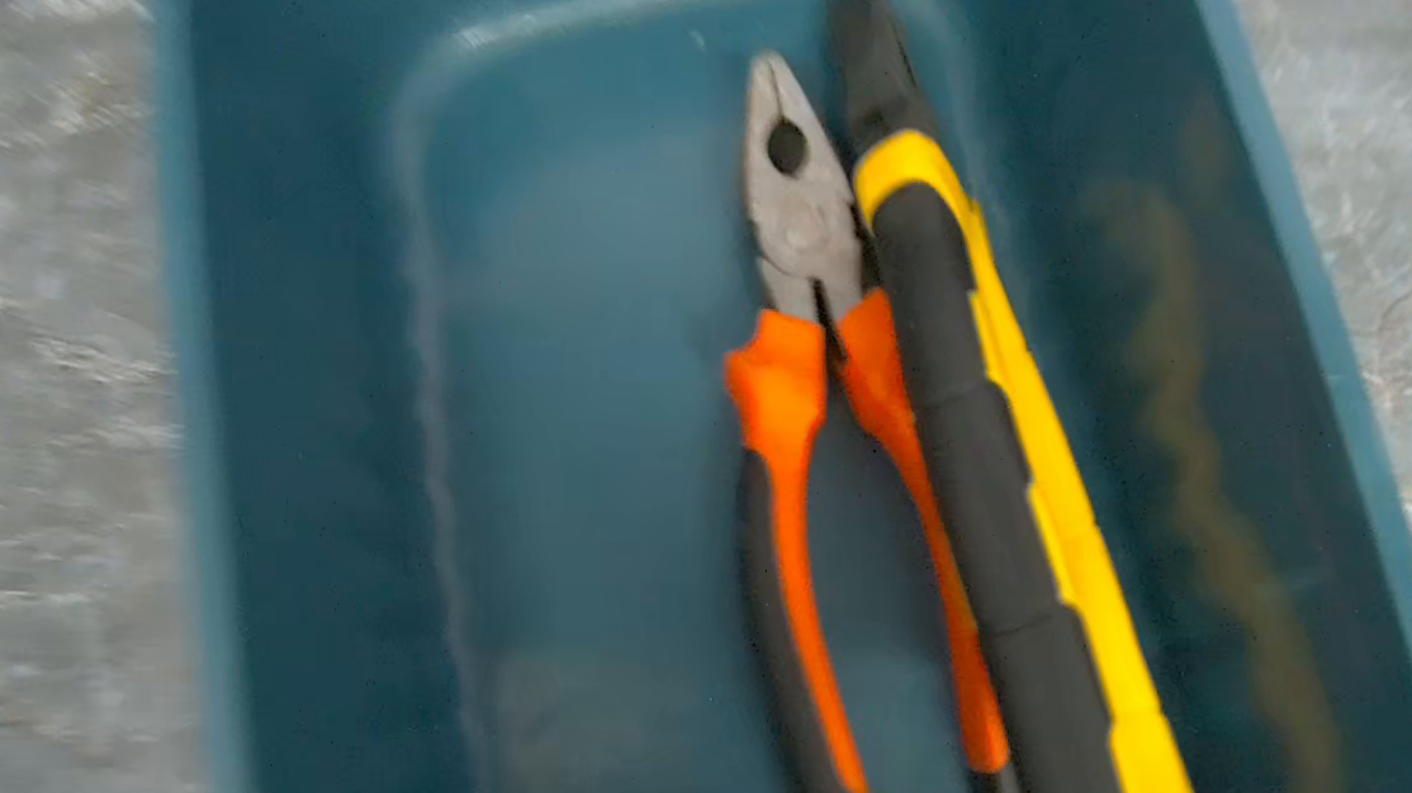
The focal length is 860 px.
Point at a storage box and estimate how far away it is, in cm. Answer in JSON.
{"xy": [293, 430], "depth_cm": 14.4}
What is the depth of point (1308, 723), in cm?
13.5
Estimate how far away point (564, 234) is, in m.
0.19
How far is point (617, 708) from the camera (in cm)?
17.6
